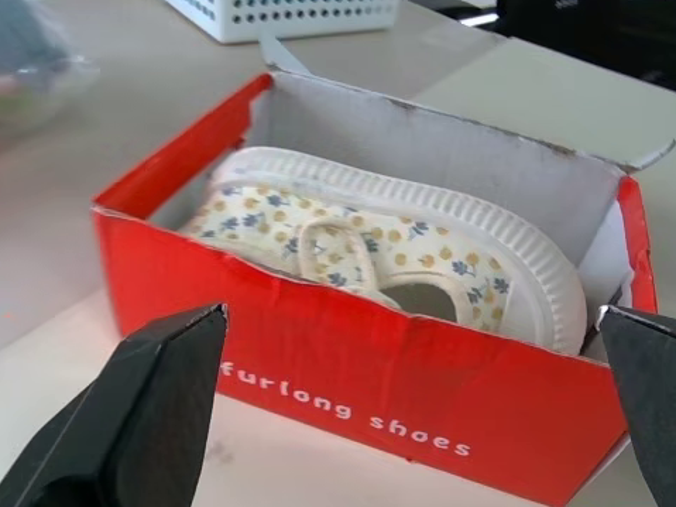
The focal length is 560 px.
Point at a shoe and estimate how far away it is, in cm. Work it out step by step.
Pixel: (419, 249)
Endpoints: (209, 194), (582, 291)
Span in pixels = sqrt((582 - 209)^2 + (291 - 194)^2) = 385 px
Real span: about 16.0 cm
Depth = focal length * real span / span in pixels = 560 * 16.0 / 385 = 23.3 cm
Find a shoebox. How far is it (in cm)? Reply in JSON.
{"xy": [520, 418], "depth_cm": 18.7}
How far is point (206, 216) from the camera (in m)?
0.234
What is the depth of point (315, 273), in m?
0.205
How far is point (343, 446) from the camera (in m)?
0.221
